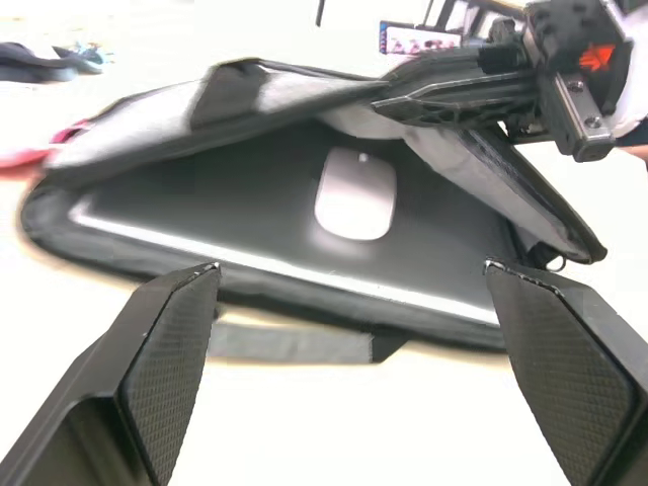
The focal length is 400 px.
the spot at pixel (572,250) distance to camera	26 cm
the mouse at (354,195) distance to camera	30 cm
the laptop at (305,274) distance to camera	25 cm
